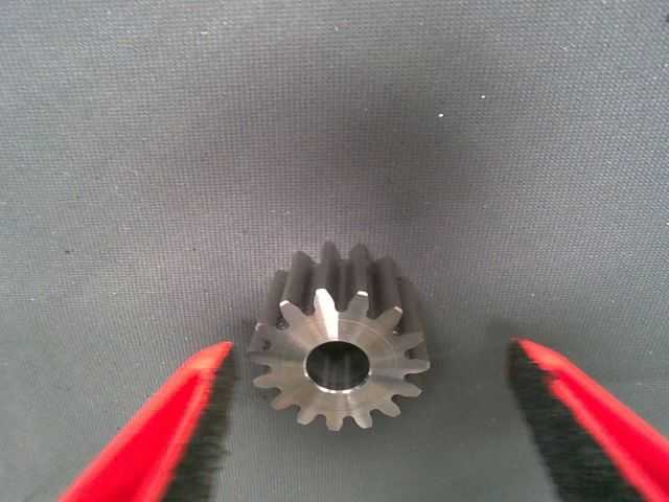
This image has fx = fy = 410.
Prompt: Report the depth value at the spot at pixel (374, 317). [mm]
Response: Looks like 86mm.

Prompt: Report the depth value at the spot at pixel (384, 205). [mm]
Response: Looks like 101mm.

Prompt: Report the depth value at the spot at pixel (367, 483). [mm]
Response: Looks like 147mm.

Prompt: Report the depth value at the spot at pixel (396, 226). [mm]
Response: Looks like 103mm.

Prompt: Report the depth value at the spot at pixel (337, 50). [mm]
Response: Looks like 86mm.

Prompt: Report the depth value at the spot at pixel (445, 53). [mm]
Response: Looks like 86mm.

